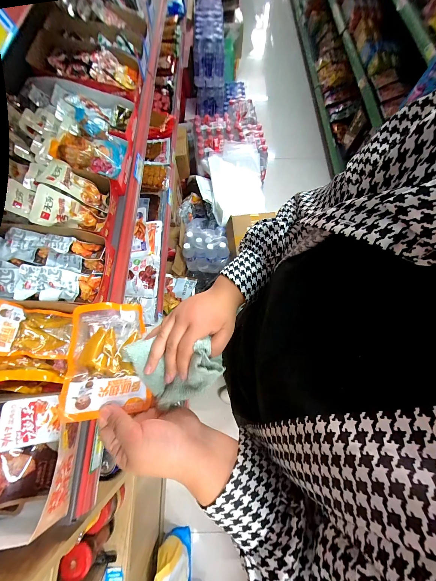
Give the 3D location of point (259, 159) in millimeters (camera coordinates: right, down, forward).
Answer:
(239, -762, 1325)

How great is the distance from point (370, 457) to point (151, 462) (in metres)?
0.19

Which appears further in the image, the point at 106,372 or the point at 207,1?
the point at 207,1

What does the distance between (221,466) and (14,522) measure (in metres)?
0.38

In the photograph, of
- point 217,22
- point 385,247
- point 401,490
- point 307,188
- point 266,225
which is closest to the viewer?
point 401,490

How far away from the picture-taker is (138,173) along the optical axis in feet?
2.11

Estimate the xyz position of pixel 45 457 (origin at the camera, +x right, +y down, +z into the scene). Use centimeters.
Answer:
(-30.0, 29.1, 39.5)

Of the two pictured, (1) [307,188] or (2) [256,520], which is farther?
(1) [307,188]

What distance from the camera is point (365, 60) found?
4.290 feet

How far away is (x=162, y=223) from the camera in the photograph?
3.205ft

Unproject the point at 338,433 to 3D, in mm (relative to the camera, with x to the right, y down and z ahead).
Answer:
(90, 107, 170)

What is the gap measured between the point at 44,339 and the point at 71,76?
0.71 m

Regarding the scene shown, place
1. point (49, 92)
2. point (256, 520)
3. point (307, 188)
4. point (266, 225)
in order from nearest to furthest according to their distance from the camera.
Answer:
point (256, 520), point (266, 225), point (49, 92), point (307, 188)

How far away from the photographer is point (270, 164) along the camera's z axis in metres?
1.80

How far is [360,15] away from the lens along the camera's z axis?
1090 millimetres

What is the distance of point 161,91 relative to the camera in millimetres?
1212

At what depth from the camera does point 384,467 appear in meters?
0.14

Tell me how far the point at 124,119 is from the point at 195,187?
74.8 centimetres

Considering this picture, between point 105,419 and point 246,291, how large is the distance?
0.24 m

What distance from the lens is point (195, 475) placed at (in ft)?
0.76

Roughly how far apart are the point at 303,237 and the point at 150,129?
1.21 meters

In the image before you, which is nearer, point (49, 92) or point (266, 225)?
point (266, 225)

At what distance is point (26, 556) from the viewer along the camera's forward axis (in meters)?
0.33
